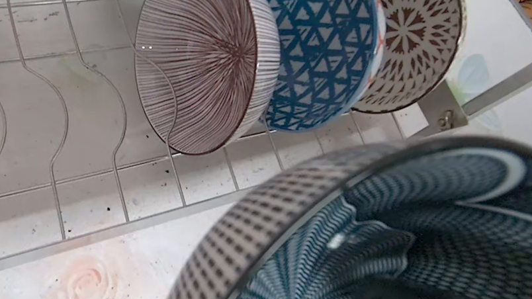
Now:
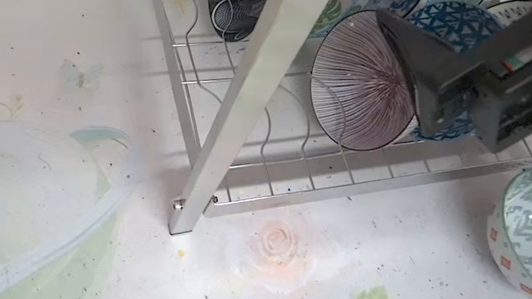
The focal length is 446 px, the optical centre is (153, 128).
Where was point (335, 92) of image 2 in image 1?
[166, 70]
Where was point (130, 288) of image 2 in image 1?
out of view
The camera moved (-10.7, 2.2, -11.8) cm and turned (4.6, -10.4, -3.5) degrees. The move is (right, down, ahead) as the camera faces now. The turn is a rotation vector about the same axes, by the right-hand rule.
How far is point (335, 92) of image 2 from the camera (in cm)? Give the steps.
In image 1: (166, 70)
Lens distortion: small
Without the rotation = (166, 70) rotated by (-4.6, 10.4, 3.5) degrees = (250, 109)
Disparity in x = 250 - 335 = -85 px
Pixels from centre = 250 - 153 = 97 px
Depth = (focal length * move right - pixels from centre * move ahead) / disparity = (446 * (-10.7) - 97 * (-11.8)) / (-85) = (-4772.2 - (-1144.6)) / (-85) = -3627.6 / (-85) = 42.7 cm
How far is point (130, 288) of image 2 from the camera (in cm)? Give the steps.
In image 1: out of view, so can't triangulate
Depth ~ 36.3 cm
